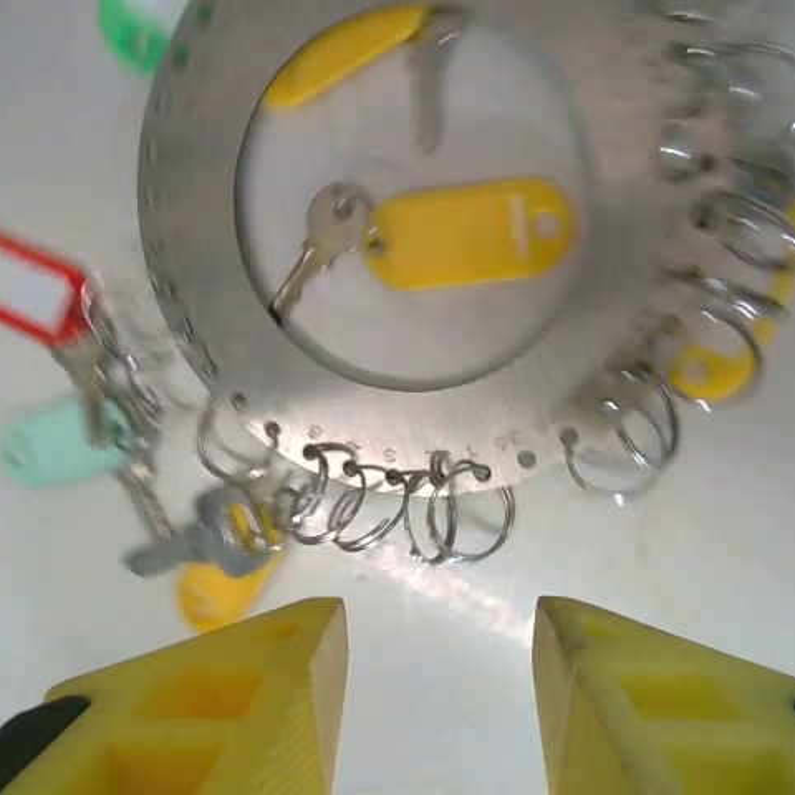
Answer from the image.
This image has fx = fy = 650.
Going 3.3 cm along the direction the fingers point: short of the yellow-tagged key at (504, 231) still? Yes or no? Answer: yes
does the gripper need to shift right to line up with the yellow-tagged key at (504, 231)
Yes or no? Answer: yes
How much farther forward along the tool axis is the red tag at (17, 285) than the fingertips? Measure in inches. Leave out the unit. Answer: 4.1
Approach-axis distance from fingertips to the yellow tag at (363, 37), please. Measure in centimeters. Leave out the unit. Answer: 9.9
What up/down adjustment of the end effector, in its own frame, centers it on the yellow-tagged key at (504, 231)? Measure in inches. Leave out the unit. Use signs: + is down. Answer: -1.6
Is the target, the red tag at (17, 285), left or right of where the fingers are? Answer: left
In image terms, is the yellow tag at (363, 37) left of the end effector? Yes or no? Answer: yes
